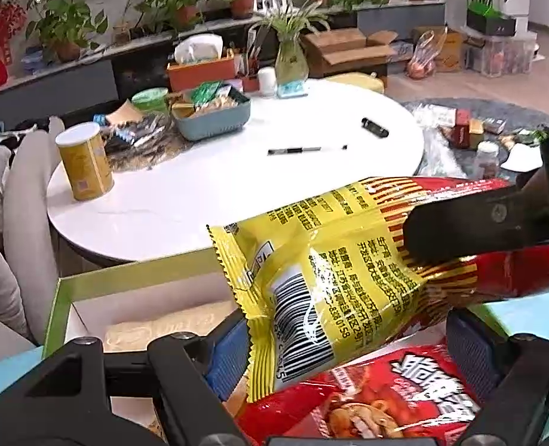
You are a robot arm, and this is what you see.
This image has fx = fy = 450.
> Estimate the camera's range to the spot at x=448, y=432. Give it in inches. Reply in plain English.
The range from the camera to the spot at x=448, y=432 is 8.0in.
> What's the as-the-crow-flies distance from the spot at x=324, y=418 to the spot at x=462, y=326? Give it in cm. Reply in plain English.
The spot at x=324, y=418 and the spot at x=462, y=326 are 11.6cm apart.
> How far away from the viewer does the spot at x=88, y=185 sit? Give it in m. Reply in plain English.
From the lens, the spot at x=88, y=185 is about 0.704m away.
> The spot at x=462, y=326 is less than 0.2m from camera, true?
Yes.
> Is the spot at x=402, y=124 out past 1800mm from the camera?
No.
